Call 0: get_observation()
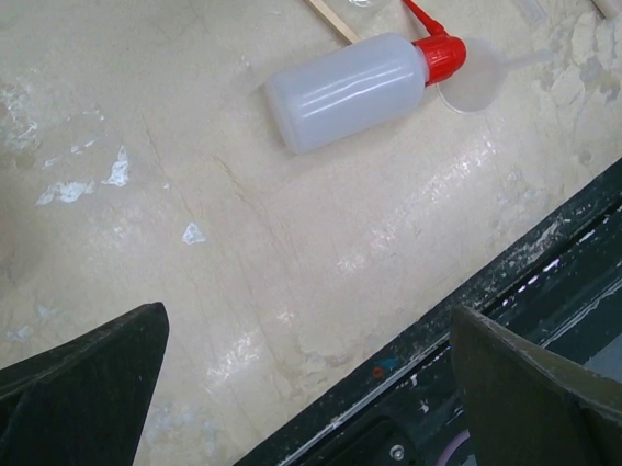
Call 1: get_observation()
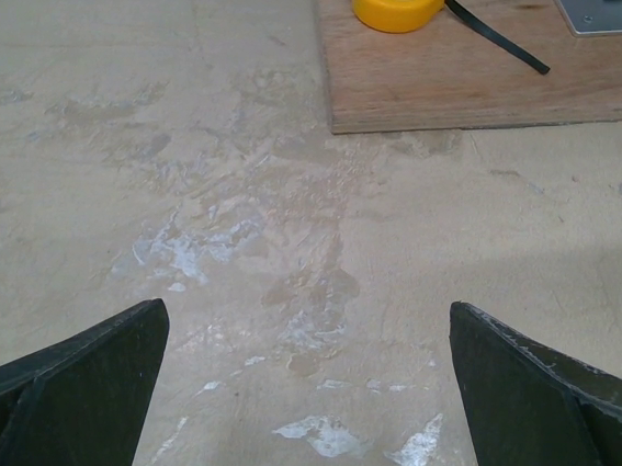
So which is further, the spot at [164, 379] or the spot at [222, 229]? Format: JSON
{"estimate": "spot at [222, 229]"}
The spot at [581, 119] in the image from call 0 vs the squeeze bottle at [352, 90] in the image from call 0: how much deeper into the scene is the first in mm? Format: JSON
{"estimate_mm": 95}
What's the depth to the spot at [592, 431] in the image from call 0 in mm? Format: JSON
{"estimate_mm": 66}
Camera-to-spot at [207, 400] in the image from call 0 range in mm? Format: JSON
{"estimate_mm": 397}
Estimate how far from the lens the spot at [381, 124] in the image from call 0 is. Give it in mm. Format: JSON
{"estimate_mm": 384}
